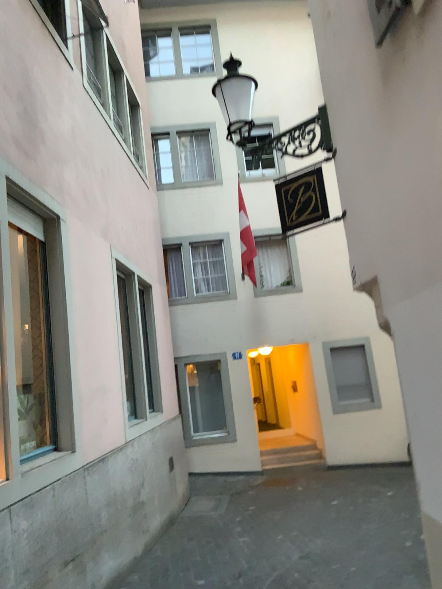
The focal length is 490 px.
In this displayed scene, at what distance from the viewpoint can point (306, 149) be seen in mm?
4547

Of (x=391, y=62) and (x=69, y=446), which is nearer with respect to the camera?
(x=391, y=62)

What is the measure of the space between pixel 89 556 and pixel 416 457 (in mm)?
2788

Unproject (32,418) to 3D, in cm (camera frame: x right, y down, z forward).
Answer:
(-140, 97, 365)

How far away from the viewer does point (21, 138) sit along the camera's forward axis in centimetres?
369

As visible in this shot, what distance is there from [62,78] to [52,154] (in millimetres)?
1071

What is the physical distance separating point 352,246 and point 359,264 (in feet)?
0.50

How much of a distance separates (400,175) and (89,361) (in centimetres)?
325

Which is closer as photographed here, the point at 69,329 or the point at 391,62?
the point at 391,62

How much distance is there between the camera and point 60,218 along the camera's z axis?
4344 millimetres

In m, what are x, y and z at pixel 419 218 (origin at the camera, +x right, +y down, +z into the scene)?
(1.08, -0.38, 2.66)

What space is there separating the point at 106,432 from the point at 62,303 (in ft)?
4.77

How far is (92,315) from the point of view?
4863mm

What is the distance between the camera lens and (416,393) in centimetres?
289

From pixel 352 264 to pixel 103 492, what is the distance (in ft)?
9.95

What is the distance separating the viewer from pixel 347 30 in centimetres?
358

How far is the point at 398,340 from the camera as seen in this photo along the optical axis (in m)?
3.07

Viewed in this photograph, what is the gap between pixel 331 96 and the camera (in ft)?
13.4

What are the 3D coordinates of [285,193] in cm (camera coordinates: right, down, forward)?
(62, -90, 466)

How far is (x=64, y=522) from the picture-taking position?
362cm
